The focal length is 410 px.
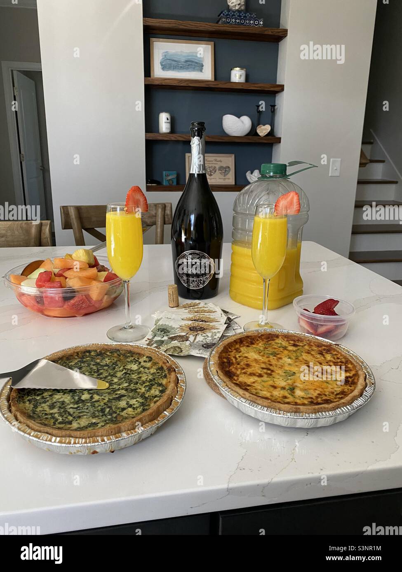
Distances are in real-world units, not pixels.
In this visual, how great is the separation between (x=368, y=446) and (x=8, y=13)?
6203 millimetres

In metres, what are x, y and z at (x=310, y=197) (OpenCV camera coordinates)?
(0.92, -0.75, 3.46)

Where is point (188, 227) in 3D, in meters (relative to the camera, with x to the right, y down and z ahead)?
(-0.03, -0.16, 1.11)

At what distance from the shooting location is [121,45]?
3000mm

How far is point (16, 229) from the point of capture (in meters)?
1.83

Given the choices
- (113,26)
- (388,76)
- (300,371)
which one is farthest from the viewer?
(388,76)

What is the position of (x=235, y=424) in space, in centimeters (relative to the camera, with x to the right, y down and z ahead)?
(5, 22, 64)

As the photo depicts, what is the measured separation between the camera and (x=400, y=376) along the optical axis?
77cm

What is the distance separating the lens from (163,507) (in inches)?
20.3

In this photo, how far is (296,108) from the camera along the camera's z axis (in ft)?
10.8

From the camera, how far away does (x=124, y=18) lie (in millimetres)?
2959

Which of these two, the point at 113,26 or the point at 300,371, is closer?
the point at 300,371

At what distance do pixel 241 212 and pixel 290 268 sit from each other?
0.24m

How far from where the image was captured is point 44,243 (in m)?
1.87

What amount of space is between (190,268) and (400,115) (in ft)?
13.1

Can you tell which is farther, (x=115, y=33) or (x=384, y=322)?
(x=115, y=33)

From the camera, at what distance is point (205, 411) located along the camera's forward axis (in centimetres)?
67

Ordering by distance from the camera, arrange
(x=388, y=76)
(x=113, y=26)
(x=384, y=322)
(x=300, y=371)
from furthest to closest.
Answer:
(x=388, y=76), (x=113, y=26), (x=384, y=322), (x=300, y=371)

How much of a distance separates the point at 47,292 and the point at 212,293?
1.48 ft

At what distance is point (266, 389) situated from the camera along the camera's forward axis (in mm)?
647

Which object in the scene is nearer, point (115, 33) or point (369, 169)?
point (115, 33)

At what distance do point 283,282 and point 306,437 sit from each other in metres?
0.54

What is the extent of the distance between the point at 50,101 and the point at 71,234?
0.99 metres
